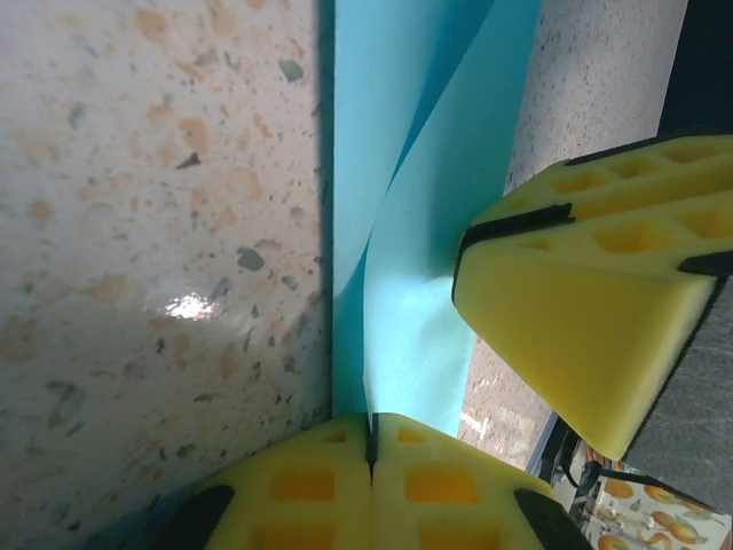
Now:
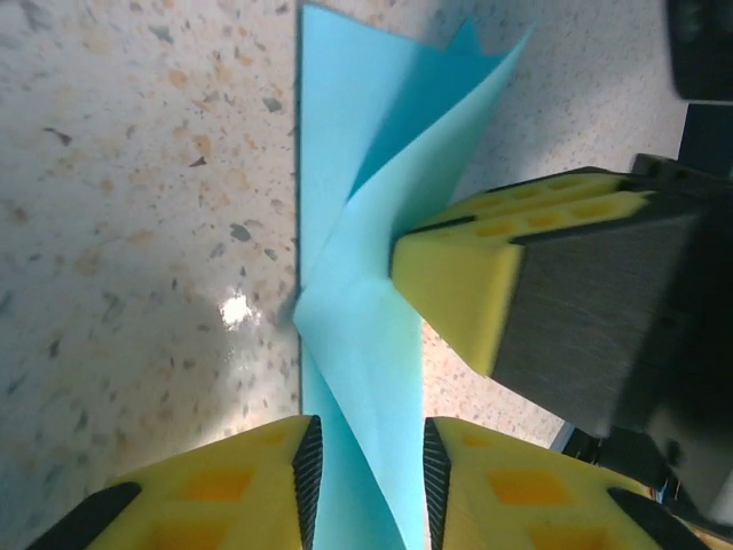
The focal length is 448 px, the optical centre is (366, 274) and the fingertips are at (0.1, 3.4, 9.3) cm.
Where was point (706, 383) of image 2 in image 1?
out of view
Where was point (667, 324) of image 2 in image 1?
out of view
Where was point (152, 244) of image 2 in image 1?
[124, 294]
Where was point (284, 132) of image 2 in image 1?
[306, 110]
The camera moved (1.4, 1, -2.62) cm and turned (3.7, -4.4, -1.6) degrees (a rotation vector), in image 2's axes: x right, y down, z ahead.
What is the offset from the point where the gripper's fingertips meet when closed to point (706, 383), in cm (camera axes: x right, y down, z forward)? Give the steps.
In image 1: out of view, so can't triangulate
Depth by eye ≈ 10.2 cm
Right of the camera ≈ 7.9 cm
Down from the camera ≈ 2.5 cm
From the fingertips = (right, down, depth) - fingertips = (7.9, 2.5, 10.2) - (0.1, 3.4, 9.3) = (7.8, -0.9, 0.9) cm
Would the fingertips close on that exact spot? no
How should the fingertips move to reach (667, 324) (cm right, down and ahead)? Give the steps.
In image 1: out of view, so can't triangulate
Depth by eye ≈ 10.2 cm
Right of the camera = (x - centre x) · depth / focal length = (667 - 366) · 10.2 / 448 = 6.9 cm
Down from the camera = (y - centre y) · depth / focal length = (324 - 274) · 10.2 / 448 = 1.1 cm
From the fingertips = (right, down, depth) - fingertips = (6.9, 1.1, 10.2) - (0.1, 3.4, 9.3) = (6.8, -2.3, 0.9) cm
Would the fingertips close on that exact spot? no
